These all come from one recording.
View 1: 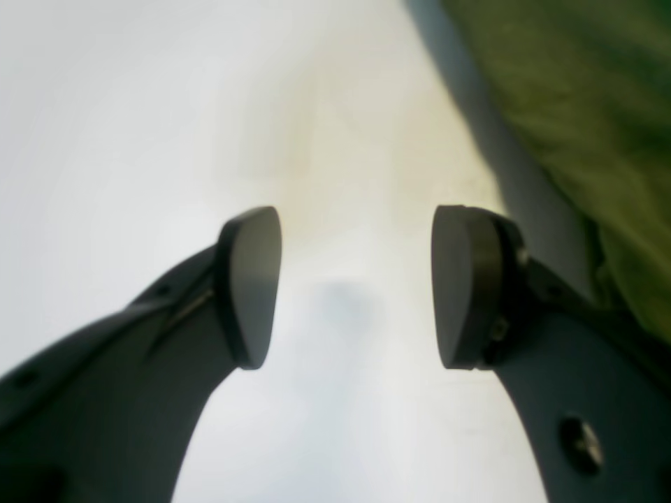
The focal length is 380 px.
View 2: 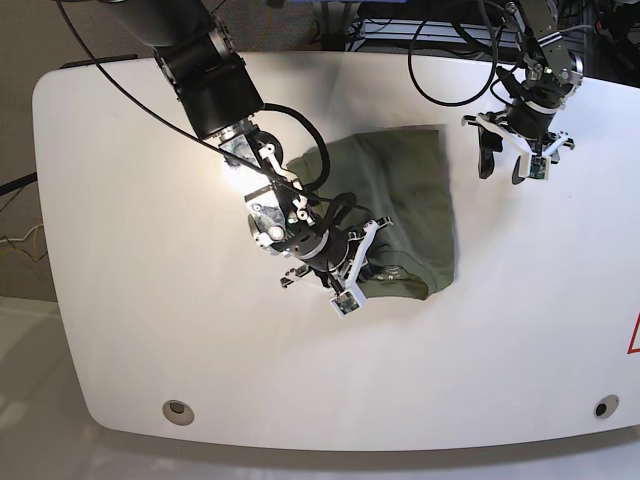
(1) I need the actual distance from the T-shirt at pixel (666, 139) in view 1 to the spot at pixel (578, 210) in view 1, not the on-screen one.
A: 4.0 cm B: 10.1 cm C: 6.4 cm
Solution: A
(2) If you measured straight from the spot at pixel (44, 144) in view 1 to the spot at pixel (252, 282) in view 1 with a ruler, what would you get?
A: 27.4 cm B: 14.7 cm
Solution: B
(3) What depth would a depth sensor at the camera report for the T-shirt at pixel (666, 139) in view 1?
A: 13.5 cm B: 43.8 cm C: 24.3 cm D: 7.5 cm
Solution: A
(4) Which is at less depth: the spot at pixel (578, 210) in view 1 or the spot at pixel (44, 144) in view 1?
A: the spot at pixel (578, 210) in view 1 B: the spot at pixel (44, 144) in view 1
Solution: A
